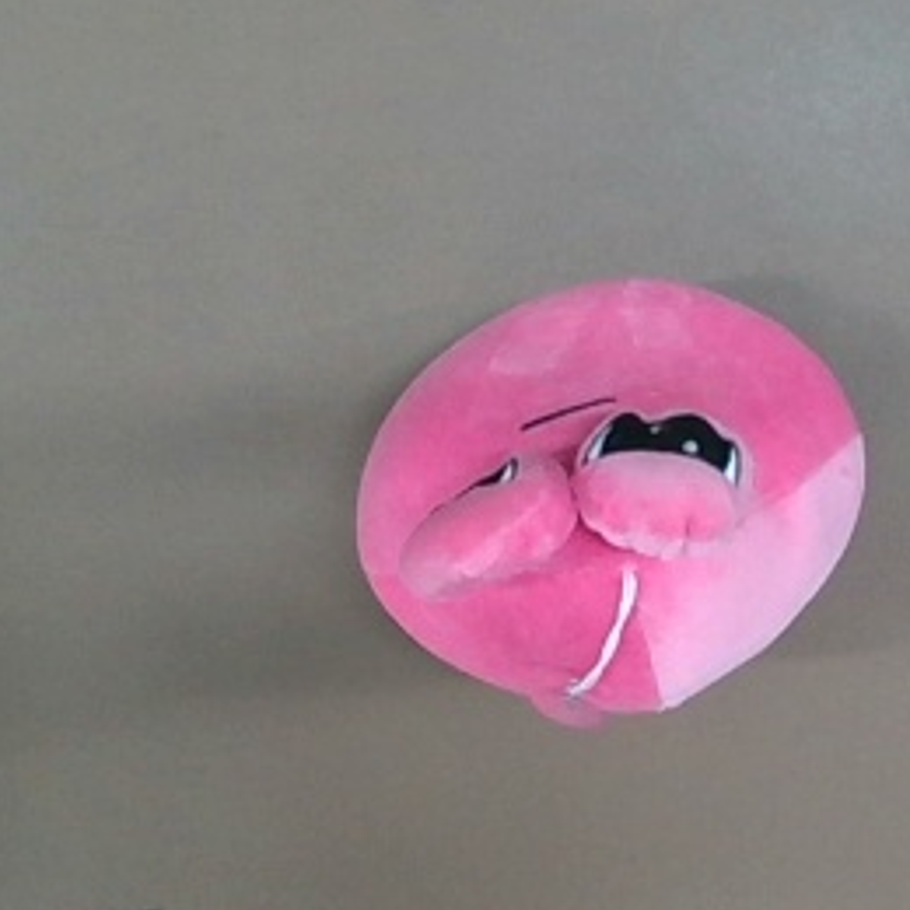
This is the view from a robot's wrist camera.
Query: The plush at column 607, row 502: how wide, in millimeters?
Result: 174 millimeters
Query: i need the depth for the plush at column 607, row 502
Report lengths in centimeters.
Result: 40.9 centimeters
